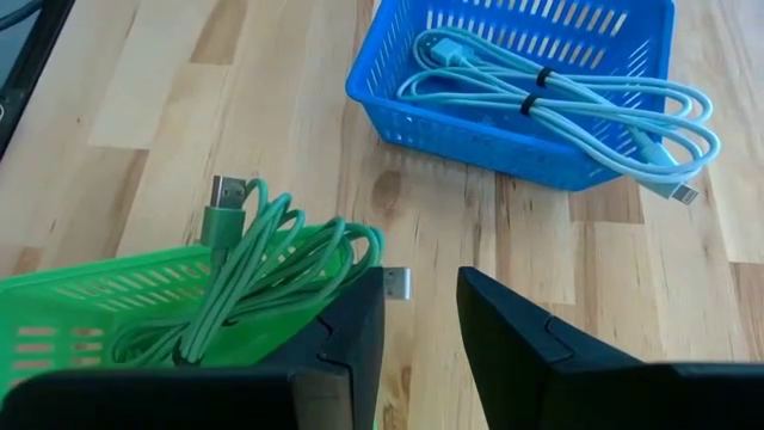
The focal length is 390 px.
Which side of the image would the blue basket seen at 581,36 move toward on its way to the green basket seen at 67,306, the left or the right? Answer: left
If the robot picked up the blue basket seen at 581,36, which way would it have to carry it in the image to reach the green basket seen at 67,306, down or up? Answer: down
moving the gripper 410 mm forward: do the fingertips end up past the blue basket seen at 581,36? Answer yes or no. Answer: yes
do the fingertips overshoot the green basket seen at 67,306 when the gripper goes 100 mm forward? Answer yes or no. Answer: yes
